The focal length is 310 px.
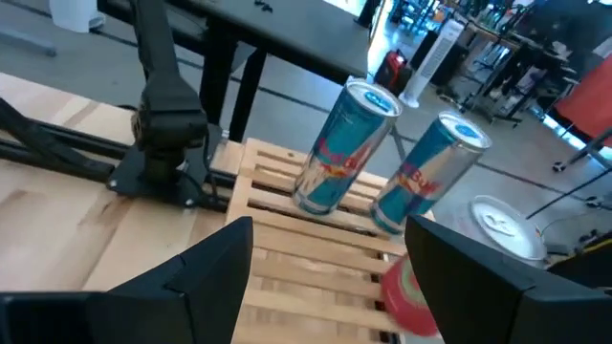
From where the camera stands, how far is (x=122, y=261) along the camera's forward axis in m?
0.389

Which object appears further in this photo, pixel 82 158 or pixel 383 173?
pixel 383 173

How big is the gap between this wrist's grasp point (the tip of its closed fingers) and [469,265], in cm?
4.7

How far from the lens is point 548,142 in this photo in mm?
4253

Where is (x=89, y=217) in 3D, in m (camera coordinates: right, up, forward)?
(-0.287, -0.059, 0.413)

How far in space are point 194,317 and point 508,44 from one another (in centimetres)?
477.0

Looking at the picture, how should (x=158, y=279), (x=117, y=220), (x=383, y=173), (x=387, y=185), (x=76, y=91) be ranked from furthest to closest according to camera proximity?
(x=383, y=173)
(x=76, y=91)
(x=117, y=220)
(x=387, y=185)
(x=158, y=279)

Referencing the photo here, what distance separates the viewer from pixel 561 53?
378.1cm

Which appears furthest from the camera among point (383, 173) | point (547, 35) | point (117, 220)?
point (547, 35)

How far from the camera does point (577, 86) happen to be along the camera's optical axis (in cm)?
449.3

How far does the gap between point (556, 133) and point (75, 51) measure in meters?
6.067

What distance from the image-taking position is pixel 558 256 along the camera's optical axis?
2.211 meters

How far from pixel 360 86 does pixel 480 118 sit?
4.394m

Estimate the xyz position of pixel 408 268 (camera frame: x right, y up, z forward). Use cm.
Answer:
(8.6, -7.7, 25.1)

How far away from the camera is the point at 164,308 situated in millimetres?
52

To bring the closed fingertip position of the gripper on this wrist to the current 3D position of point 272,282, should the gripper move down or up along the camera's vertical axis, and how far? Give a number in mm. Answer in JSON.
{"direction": "down", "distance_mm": 72}

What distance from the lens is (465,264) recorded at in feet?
0.239

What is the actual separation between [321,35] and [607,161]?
400.0 centimetres

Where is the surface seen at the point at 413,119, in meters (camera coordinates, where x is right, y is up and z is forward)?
(1.147, 0.553, 3.204)

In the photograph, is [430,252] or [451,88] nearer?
[430,252]

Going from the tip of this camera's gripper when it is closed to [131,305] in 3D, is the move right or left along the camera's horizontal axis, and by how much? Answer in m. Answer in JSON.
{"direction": "left", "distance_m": 0.035}

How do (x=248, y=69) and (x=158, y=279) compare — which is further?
(x=248, y=69)

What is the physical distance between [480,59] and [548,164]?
1.821 metres

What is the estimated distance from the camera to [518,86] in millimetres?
4355

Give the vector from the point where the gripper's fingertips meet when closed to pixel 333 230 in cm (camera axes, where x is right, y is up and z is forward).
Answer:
(2.0, -4.0, 20.8)

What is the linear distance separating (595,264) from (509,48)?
3075 mm

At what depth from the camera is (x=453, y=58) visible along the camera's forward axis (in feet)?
13.388
